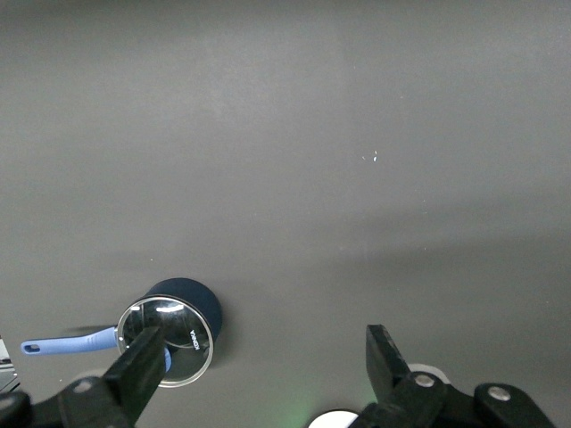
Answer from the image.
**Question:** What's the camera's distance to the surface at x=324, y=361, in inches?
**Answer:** about 26.9 in

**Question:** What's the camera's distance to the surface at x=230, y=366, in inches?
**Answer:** about 27.7 in

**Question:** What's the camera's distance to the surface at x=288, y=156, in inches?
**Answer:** about 23.1 in

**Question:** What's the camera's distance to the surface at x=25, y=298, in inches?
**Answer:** about 27.5 in

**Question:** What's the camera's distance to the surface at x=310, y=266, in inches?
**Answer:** about 25.0 in

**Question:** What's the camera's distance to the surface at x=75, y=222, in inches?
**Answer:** about 25.5 in

